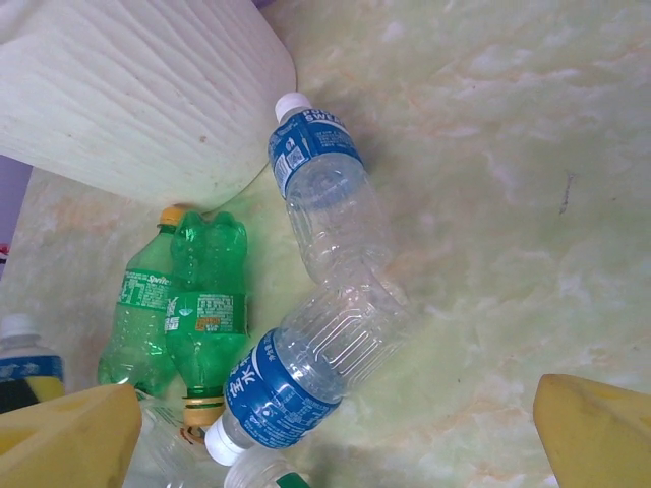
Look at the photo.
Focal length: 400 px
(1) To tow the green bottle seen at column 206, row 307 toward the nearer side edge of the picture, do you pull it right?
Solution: No
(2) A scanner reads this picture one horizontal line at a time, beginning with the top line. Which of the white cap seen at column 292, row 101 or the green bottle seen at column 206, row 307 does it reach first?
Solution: The white cap
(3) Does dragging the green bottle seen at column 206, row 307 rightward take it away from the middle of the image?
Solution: No
